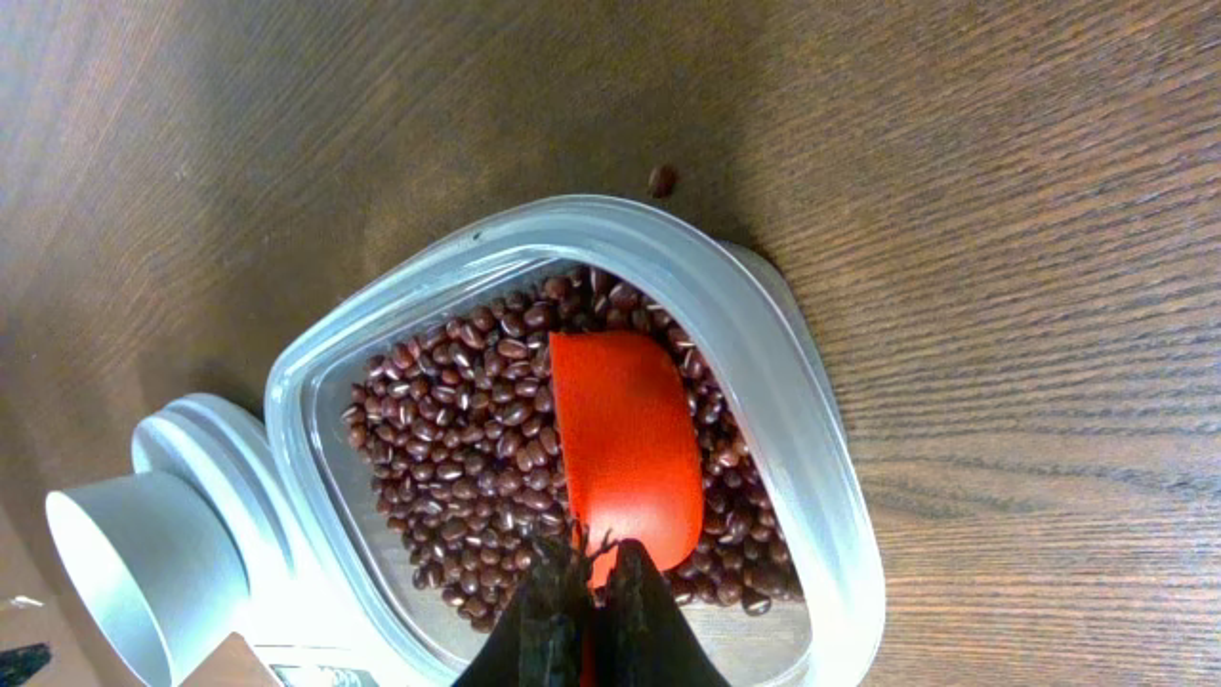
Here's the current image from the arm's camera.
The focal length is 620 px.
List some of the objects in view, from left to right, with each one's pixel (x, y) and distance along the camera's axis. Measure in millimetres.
white plastic cup: [161, 575], 288 mm
dark red bean: [508, 481], 170 mm
dark red bean: [510, 441], 167 mm
dark red bean: [514, 415], 164 mm
dark red bean: [514, 325], 160 mm
dark red bean: [537, 317], 156 mm
dark red bean: [620, 296], 142 mm
dark red bean: [662, 180], 170 mm
clear plastic container: [741, 313], 96 mm
dark red bean: [756, 603], 143 mm

